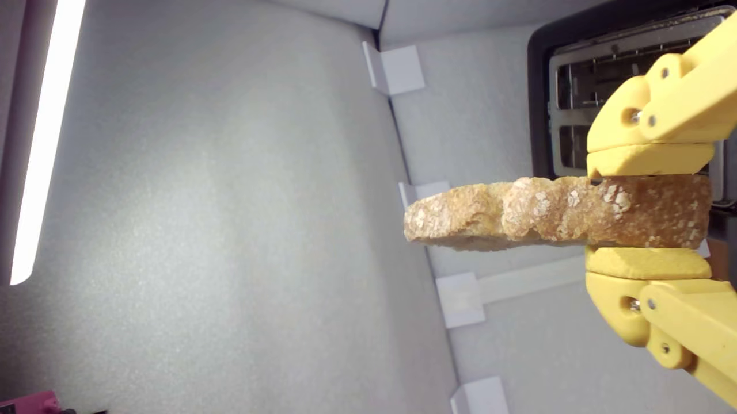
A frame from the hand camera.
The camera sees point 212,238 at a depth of 42.7 centimeters.
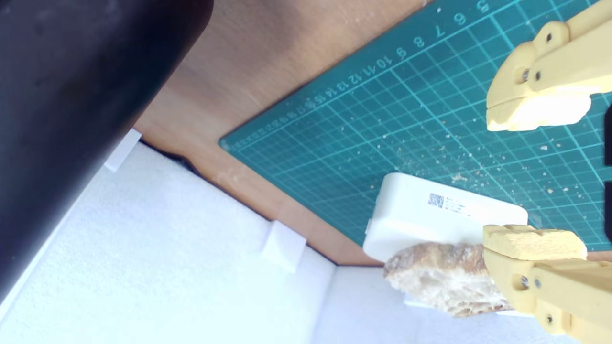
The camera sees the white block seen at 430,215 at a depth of 36.1 centimeters.
